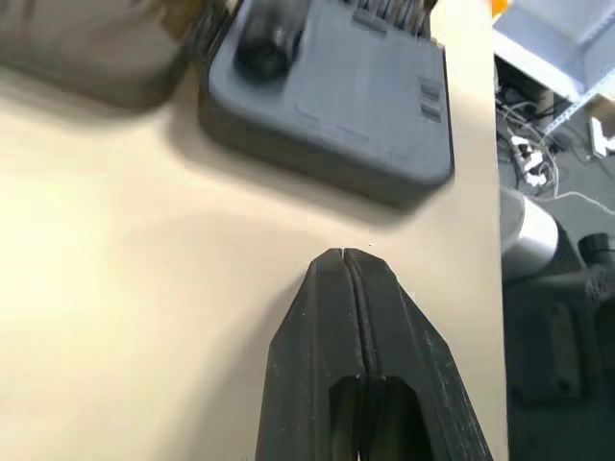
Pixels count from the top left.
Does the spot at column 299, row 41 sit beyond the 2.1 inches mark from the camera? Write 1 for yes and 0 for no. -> 1
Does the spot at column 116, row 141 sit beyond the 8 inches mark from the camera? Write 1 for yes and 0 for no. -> 0
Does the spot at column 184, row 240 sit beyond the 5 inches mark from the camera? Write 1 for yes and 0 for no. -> 0
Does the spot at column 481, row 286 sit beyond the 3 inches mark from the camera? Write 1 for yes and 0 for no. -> 1
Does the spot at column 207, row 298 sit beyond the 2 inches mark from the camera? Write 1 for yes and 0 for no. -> 1
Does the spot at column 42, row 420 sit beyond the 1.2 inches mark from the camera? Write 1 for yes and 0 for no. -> 1
